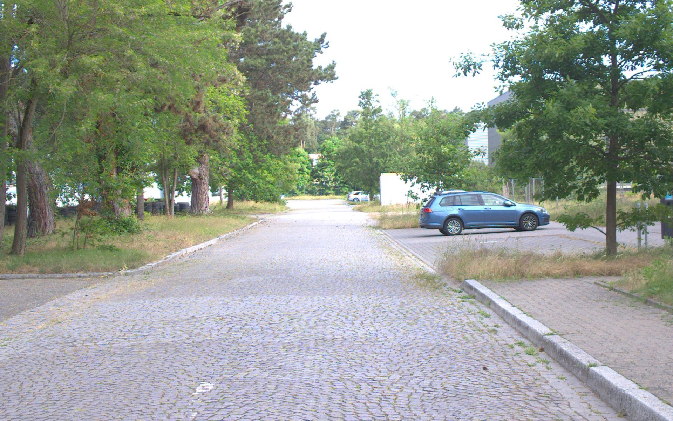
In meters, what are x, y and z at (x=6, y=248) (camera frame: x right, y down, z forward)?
(-7.13, 0.91, 26.14)

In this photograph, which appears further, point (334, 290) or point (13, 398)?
point (334, 290)

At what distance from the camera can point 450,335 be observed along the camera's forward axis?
13.0 metres

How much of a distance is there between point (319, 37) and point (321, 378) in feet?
181

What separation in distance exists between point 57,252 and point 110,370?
736 inches

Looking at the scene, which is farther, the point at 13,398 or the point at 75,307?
the point at 75,307

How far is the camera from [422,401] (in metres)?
9.00

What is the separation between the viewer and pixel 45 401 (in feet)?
30.3

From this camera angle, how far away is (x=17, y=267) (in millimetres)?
23670

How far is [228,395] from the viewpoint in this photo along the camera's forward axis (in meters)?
9.00

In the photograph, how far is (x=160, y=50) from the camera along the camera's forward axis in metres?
22.2

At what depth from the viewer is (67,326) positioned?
48.4 feet

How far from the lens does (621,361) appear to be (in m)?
10.2

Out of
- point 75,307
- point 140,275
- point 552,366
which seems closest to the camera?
point 552,366

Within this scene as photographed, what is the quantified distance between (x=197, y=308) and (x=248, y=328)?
2.65 m

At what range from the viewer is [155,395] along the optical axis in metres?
9.19

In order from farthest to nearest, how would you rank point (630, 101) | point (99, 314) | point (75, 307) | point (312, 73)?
point (312, 73)
point (630, 101)
point (75, 307)
point (99, 314)

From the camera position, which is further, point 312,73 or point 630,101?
point 312,73

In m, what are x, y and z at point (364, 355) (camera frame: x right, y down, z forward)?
(0.29, 1.40, 11.35)

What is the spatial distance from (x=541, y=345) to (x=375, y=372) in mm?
2778

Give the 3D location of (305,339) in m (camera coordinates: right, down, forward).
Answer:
(-0.30, 1.37, 12.47)

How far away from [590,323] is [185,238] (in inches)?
984

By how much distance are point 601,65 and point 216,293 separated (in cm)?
748
